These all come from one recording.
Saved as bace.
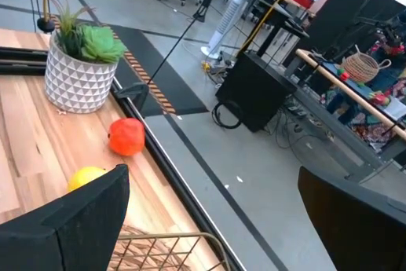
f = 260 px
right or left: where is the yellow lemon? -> left
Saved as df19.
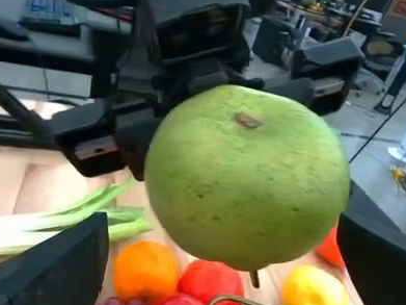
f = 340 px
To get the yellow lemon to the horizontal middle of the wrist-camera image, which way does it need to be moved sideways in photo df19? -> left
